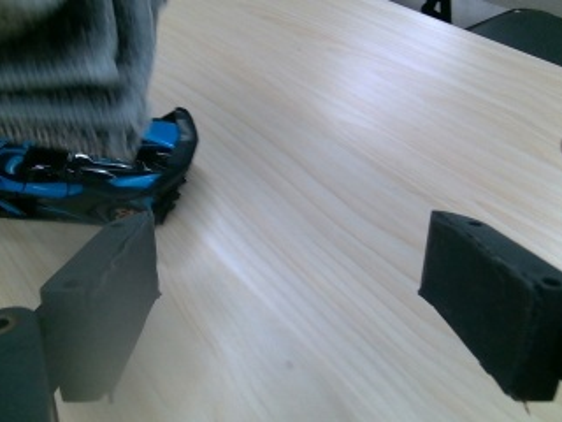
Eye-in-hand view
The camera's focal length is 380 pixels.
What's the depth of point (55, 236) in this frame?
0.202 m

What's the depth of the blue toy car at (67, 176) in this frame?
0.193 m

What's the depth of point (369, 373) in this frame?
0.165 m

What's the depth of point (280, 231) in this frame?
0.209 m

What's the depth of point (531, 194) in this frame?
0.229 m

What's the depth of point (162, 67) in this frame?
0.302 m

